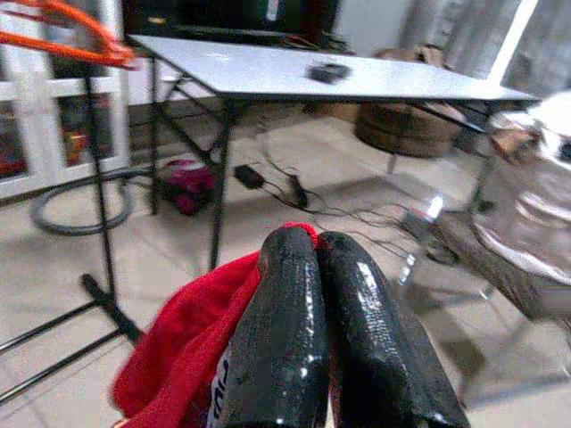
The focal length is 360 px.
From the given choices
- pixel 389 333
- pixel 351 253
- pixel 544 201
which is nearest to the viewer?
pixel 389 333

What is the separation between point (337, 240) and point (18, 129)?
1487 millimetres

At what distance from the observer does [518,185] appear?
758mm

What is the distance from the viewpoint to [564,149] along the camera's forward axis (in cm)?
68.9

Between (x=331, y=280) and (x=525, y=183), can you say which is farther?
(x=525, y=183)

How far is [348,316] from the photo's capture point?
64 mm

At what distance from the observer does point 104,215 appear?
822mm

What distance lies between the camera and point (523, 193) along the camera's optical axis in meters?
0.750

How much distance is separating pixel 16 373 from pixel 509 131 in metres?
1.216

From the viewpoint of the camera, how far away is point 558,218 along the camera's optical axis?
70.5 centimetres

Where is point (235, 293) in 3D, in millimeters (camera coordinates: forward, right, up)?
(111, -15, -26)

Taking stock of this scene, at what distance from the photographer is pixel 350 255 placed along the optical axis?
0.080 metres

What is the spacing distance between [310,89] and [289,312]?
2.857ft

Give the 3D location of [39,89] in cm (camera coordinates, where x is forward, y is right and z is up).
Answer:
(120.5, -81.2, 39.1)

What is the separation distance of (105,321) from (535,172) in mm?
1084

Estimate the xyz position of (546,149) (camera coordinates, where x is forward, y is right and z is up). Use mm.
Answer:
(703, 512, 113)

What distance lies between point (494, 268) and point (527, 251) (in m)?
0.080

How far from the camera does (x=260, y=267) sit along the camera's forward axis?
8.7cm

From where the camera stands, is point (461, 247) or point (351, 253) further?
point (461, 247)

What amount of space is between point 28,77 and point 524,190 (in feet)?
4.730

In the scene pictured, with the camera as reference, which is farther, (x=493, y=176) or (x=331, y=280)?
(x=493, y=176)

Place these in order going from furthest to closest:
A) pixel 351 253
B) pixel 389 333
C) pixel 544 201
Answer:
1. pixel 544 201
2. pixel 351 253
3. pixel 389 333

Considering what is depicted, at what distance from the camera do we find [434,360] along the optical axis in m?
0.061
